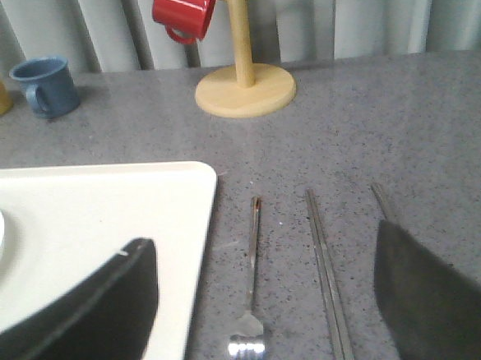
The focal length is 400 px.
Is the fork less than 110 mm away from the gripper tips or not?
nope
